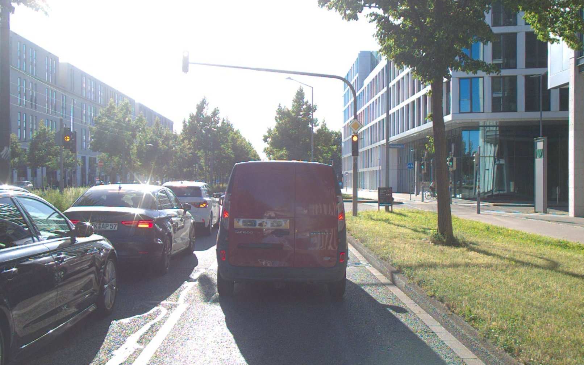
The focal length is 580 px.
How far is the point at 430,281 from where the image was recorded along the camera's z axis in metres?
8.39

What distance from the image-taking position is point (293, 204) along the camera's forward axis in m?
7.61

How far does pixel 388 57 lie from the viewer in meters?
14.3

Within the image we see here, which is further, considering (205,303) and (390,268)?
(390,268)

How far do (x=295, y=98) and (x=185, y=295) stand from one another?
61.4m

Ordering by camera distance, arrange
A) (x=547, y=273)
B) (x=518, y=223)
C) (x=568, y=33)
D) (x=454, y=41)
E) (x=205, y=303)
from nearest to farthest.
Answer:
(x=205, y=303)
(x=547, y=273)
(x=568, y=33)
(x=454, y=41)
(x=518, y=223)

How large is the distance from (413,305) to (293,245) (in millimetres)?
1711

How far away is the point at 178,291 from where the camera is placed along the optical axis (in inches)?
316

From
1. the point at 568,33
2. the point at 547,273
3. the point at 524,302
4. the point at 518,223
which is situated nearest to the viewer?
the point at 524,302

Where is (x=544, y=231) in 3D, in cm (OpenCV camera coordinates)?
(890, 165, 2057)

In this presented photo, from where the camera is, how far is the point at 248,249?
7553 mm

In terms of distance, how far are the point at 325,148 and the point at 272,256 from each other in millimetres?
62211

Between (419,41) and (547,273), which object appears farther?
(419,41)

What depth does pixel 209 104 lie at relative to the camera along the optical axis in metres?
69.5

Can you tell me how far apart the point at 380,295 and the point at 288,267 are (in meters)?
1.46

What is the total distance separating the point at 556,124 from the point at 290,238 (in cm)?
5107

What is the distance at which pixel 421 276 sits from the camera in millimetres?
8691

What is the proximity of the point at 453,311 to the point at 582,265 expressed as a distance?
199 inches

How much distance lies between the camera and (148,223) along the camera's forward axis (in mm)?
9053

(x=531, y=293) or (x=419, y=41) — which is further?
(x=419, y=41)

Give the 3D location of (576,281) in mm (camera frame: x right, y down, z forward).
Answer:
(4129, 1363, 8466)

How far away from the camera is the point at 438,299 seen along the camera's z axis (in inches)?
284

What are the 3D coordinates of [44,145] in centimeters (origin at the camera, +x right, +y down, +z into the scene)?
(-3302, -474, 7824)
